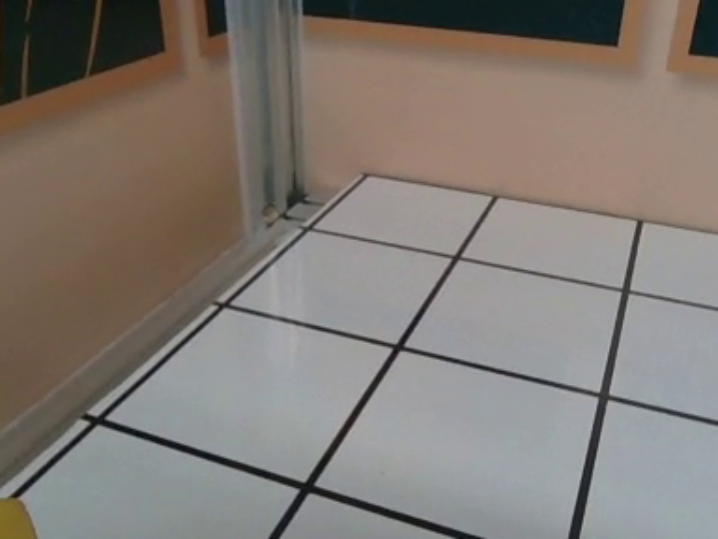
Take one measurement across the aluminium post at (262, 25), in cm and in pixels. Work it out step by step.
True size ~ 5.3 cm
Endpoints: (226, 27), (299, 24)
Size in the image = sqrt((299 - 226)**2 + (27 - 24)**2) = 73 px
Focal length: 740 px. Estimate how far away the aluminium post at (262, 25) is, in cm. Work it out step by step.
Depth = focal length * true size / size in the image = 740 * 5.3 / 73 = 53.7 cm
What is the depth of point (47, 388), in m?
0.39
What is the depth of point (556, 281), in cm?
42.6
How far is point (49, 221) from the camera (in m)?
0.38
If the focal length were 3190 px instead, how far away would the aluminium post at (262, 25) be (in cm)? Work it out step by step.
Depth = focal length * true size / size in the image = 3190 * 5.3 / 73 = 231.6 cm
